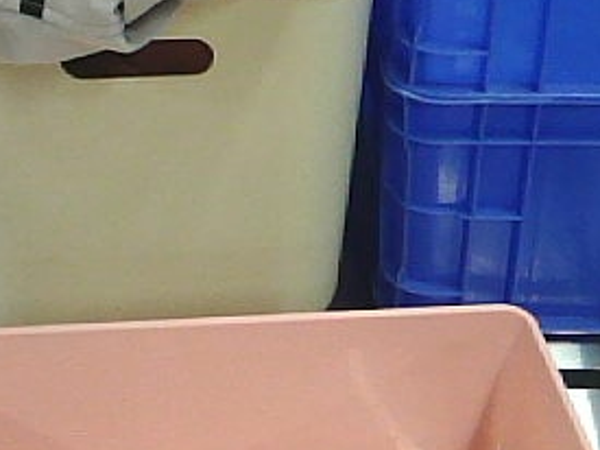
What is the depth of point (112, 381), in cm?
51.7
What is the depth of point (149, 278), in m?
0.610
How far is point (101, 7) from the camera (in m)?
0.433
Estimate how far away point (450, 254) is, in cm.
63.0
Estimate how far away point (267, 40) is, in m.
0.547
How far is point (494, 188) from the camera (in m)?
0.608
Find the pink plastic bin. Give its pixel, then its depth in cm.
(452, 435), 54.5 cm
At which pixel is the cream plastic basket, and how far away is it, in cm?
(232, 186), 58.6 cm
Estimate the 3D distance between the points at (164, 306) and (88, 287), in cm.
4.5
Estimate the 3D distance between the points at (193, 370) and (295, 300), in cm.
12.3
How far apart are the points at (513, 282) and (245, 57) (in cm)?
22.4
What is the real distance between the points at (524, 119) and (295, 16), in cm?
14.4
